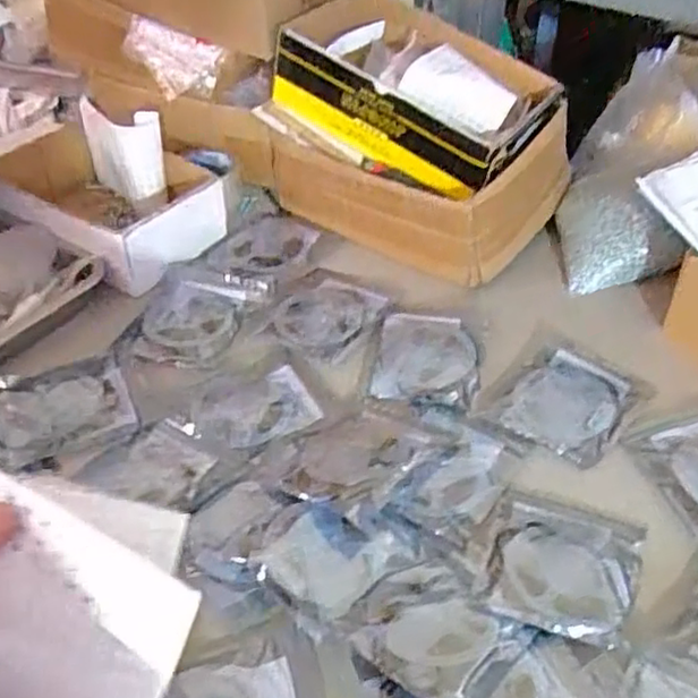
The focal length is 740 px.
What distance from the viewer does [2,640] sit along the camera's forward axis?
1.323 feet

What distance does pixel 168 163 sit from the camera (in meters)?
0.956

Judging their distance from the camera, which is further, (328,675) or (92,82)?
(92,82)

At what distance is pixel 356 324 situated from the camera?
83.1 centimetres

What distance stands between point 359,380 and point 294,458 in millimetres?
125

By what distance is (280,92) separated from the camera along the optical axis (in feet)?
3.067

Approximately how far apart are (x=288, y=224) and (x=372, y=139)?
16.3 cm

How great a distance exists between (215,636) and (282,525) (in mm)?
99

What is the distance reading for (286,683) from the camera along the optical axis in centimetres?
54.4

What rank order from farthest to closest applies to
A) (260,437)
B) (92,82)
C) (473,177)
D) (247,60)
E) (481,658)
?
(92,82), (247,60), (473,177), (260,437), (481,658)

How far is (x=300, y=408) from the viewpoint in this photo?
29.43 inches

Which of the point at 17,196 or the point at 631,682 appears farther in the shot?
the point at 17,196

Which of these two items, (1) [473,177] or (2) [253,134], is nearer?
(1) [473,177]

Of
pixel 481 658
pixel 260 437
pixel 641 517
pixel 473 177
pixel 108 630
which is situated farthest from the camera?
pixel 473 177

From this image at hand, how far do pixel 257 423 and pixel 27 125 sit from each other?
79.3 centimetres

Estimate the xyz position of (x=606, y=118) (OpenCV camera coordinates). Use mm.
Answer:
(350, -313, 994)

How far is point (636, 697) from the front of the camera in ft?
1.708

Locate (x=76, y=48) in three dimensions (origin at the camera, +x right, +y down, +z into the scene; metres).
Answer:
(-0.390, -0.431, 1.080)

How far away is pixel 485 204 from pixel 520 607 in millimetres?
444

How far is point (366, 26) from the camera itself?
974 mm

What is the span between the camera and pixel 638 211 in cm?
87.4

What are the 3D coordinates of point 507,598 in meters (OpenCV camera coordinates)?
(0.123, 0.193, 0.572)

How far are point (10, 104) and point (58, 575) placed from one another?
3.490 ft
